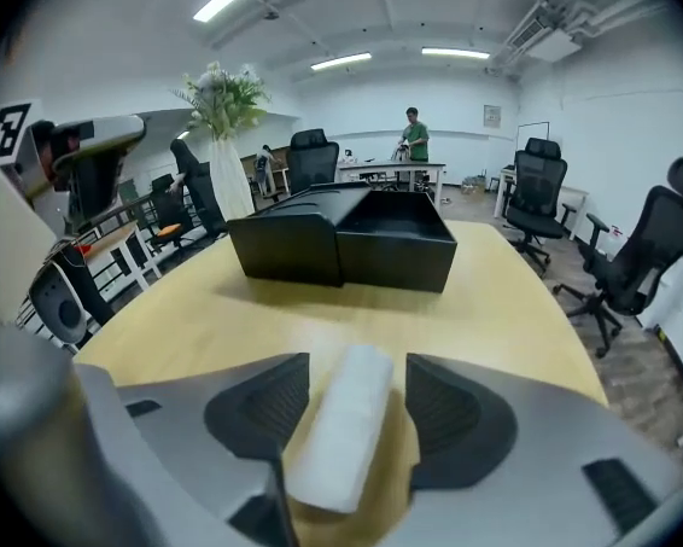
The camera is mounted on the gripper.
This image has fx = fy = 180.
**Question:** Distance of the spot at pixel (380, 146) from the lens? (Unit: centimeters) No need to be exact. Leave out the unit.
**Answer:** 404

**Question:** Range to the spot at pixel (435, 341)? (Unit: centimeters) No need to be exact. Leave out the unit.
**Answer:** 17

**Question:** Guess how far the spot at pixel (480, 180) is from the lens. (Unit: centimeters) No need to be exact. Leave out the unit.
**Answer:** 342

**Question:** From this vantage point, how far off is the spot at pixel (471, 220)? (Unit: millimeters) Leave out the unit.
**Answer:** 2131

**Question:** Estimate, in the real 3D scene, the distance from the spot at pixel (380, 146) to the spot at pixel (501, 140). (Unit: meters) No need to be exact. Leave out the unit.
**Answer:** 3.06

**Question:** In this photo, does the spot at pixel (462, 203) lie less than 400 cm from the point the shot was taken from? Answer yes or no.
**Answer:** yes

